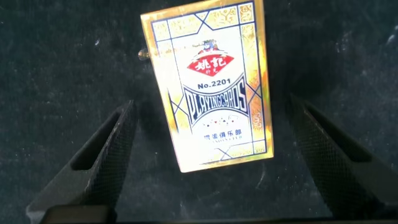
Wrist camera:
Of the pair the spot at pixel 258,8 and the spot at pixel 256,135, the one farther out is the spot at pixel 256,135.
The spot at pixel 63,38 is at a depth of 117 millimetres.
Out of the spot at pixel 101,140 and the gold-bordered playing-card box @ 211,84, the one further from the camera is the gold-bordered playing-card box @ 211,84.
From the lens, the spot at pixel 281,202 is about 165 millimetres away.
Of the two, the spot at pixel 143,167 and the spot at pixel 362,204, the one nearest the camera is the spot at pixel 362,204.
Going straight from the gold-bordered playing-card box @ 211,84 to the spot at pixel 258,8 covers 44 millimetres.
